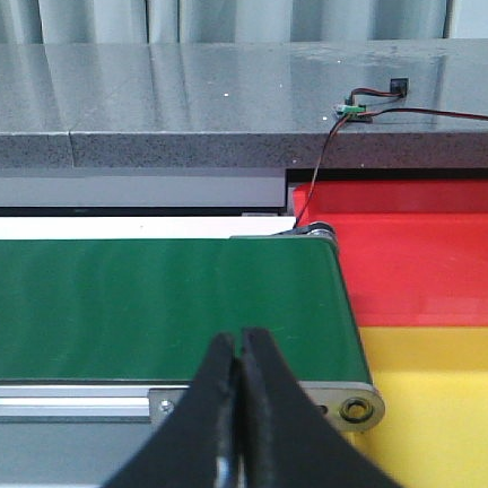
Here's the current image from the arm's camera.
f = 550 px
> fingertips to the red tray at (464, 260), forward component along the gripper's axis only? No need to be exact. Don't use digits.
thirty-six centimetres
> In 3D, how far are the fingertips from the yellow tray at (487, 416)? No need to be exact. Don't use digits.
twenty-eight centimetres
> Is the red tray at (464, 260) located on the left relative to the gripper in this image? Reply YES or NO.
NO
